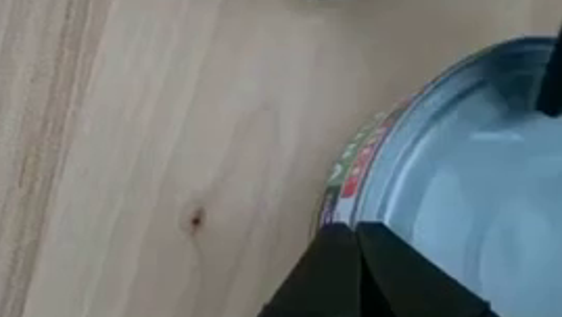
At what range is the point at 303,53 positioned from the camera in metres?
0.149

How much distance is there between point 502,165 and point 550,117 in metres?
0.013

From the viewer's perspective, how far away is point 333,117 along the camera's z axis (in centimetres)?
14.9

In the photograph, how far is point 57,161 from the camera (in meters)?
0.139

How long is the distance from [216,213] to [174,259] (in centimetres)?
1.3

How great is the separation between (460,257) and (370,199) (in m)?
0.019

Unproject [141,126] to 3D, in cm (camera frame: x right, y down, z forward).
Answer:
(-2.9, -0.7, 14.3)

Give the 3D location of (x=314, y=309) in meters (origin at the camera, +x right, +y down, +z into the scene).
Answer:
(0.004, 0.017, 0.076)

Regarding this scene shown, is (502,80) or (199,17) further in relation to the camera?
(199,17)

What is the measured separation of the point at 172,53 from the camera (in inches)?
5.72

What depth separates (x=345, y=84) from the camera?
0.150 meters

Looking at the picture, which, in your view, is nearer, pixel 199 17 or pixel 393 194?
pixel 393 194

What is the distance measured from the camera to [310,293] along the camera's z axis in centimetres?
8.1

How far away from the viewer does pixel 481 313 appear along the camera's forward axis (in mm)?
75

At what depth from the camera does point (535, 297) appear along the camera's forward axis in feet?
0.388

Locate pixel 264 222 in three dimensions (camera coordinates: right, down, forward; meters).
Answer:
(-0.003, 0.013, 0.144)

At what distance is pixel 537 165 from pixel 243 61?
64 millimetres

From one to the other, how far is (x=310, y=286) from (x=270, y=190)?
63 mm

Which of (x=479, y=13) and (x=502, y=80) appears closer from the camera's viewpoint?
(x=502, y=80)

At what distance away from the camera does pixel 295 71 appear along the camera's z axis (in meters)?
0.149

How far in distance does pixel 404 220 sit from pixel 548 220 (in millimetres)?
27
